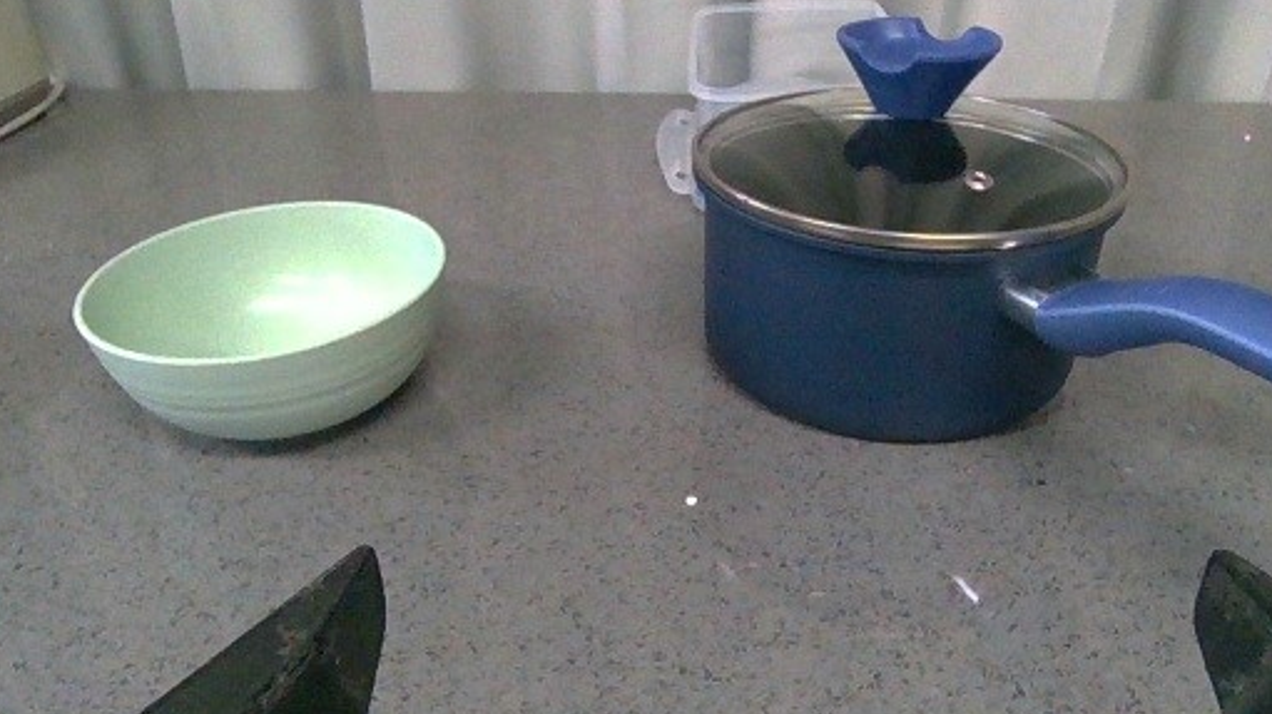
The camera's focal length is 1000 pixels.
Q: If the green bowl at (265, 314) were nudged toward the picture's centre line, which way would it travel, right or left?
A: right
Q: Which edge of the photo, right or left, is the long blue handle at (1268, 359) farther from?
A: left
